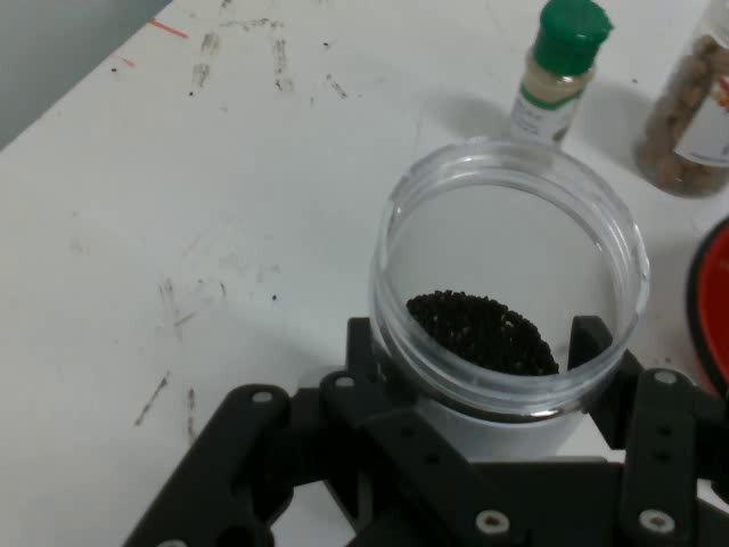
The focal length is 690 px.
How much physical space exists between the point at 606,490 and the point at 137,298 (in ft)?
0.993

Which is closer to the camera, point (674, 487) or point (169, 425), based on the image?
point (674, 487)

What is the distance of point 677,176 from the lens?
407mm

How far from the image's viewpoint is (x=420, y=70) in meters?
0.467

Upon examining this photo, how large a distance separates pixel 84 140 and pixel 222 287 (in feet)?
0.451

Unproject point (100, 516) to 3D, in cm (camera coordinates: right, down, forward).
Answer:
(-11.8, 10.9, 31.0)

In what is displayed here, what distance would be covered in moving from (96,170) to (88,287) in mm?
81

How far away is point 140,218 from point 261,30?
17.1 centimetres

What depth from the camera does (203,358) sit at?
0.351 m

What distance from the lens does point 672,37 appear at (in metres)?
0.497

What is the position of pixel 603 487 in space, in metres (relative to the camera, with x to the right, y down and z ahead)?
(0.038, 0.035, 0.112)

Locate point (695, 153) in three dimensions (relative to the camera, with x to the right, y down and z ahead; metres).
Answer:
(0.184, -0.067, 0.389)

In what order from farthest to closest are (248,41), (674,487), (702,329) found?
(248,41) > (702,329) > (674,487)

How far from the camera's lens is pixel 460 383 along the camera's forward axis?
0.153m

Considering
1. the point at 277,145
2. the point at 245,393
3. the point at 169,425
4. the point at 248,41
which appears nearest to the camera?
the point at 245,393

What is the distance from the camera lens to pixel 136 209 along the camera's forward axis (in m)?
0.397

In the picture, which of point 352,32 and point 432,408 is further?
point 352,32

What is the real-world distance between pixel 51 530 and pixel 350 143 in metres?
0.264

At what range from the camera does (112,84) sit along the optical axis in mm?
447

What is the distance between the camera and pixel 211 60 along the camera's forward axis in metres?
0.462

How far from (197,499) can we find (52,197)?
33.8 centimetres

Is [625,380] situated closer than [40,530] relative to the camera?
Yes

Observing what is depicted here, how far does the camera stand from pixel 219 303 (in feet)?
1.205
